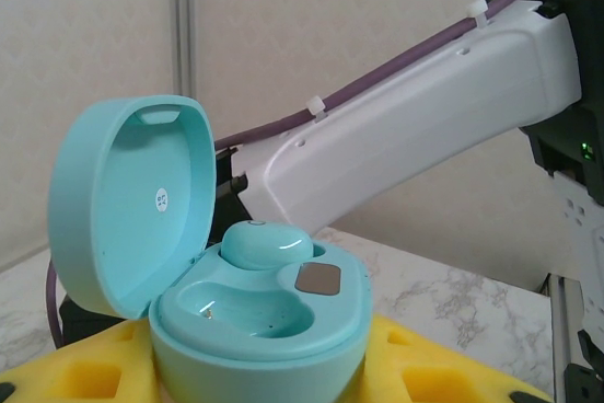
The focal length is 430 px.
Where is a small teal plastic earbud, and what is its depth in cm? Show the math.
Pixel: (253, 244)
Opposite edges: (221, 245), (312, 245)
Size in the image = 312 − 221 = 91 px
True size ≈ 2.1 cm
Distance = focal length × true size ÷ size in the image = 430 × 2.1 ÷ 91 = 9.9 cm
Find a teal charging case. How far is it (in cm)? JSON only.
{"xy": [260, 314], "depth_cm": 8.0}
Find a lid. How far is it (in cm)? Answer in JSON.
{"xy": [131, 199], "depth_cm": 9.0}
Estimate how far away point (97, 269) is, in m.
0.070
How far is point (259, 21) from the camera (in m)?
0.786
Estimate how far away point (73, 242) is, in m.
0.067
